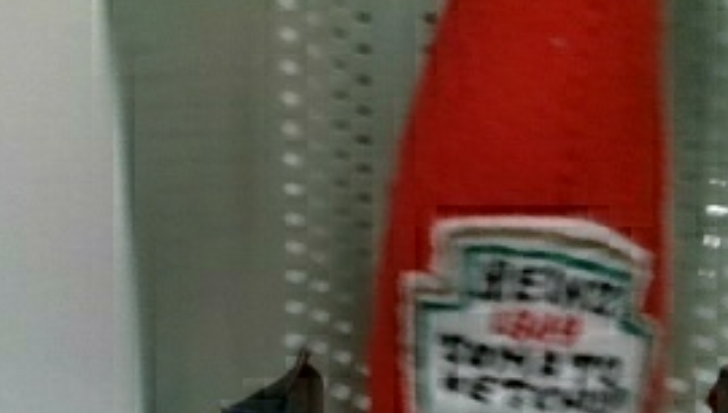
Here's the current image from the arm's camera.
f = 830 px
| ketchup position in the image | (529, 263) |
